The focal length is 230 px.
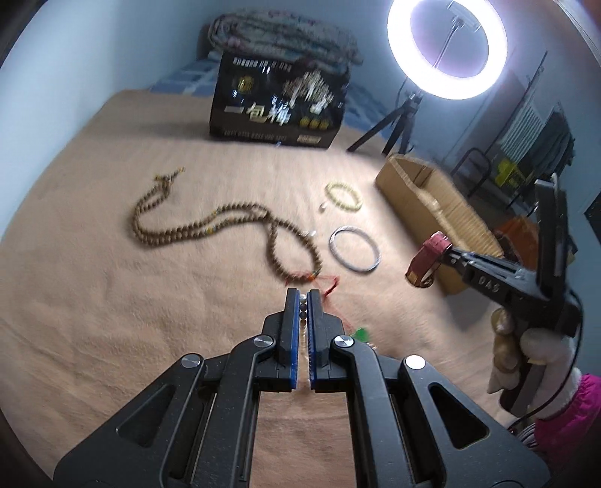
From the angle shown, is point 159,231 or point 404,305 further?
point 404,305

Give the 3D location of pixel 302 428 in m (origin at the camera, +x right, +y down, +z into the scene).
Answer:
(0.001, 0.164, 0.147)

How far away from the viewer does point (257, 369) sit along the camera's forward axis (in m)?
0.069

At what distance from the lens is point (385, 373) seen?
0.218 ft

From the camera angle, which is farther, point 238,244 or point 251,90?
point 251,90

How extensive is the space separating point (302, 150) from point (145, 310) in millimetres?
365

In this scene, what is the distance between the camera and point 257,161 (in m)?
0.347

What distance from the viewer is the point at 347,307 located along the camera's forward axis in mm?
237

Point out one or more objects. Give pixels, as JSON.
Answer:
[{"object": "bright ring light", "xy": [446, 45]}]

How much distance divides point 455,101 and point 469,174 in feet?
2.997

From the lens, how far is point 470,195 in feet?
5.188

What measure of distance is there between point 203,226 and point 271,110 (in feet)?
0.761

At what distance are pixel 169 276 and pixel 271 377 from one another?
17.2cm

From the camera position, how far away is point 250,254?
0.241m

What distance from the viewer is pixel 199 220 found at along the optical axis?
9.63 inches

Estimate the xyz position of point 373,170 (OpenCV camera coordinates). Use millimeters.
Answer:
(152, -138, 457)

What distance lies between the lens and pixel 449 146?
1.808m

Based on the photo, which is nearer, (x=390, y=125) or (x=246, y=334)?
(x=246, y=334)
